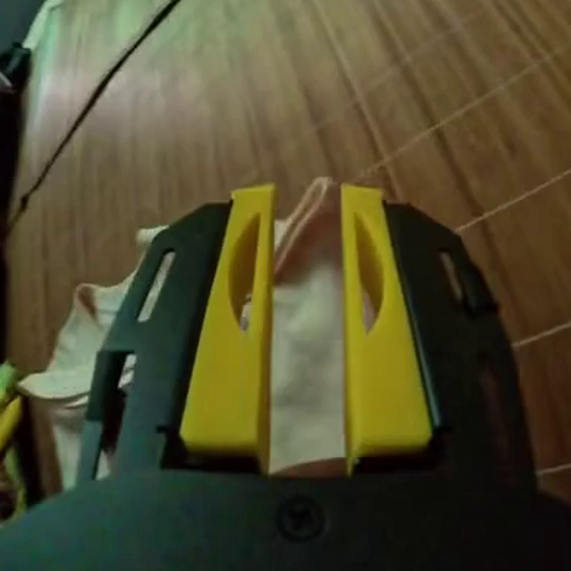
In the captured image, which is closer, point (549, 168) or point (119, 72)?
point (549, 168)

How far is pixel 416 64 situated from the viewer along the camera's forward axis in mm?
209

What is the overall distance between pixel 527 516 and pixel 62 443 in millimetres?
631

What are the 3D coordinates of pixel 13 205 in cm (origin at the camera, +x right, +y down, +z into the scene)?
(-62.6, -15.9, 80.6)

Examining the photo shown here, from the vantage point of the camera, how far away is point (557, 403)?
15.8cm

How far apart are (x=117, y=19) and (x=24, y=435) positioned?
74.9cm

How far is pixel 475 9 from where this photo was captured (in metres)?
0.180

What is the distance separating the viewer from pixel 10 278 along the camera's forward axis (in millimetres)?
787

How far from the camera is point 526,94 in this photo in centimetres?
16.6

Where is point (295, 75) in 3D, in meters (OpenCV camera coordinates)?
(0.006, -0.156, 0.275)

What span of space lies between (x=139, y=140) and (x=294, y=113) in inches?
8.94

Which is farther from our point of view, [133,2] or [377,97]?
[133,2]

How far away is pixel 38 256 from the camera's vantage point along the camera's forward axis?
64.4 centimetres

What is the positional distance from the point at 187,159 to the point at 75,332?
0.953ft

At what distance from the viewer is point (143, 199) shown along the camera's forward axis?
0.398 metres

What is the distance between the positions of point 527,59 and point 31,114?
1006 mm

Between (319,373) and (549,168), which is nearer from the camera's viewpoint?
(549,168)

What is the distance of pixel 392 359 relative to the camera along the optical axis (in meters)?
0.074

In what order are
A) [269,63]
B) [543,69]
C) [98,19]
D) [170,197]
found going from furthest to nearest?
1. [98,19]
2. [170,197]
3. [269,63]
4. [543,69]

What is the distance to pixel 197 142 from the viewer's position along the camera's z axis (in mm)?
346

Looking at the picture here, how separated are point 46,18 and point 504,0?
1.300 m

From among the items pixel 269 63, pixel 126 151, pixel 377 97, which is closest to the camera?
pixel 377 97

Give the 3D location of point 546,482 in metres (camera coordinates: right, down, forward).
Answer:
(0.119, 0.098, 0.157)
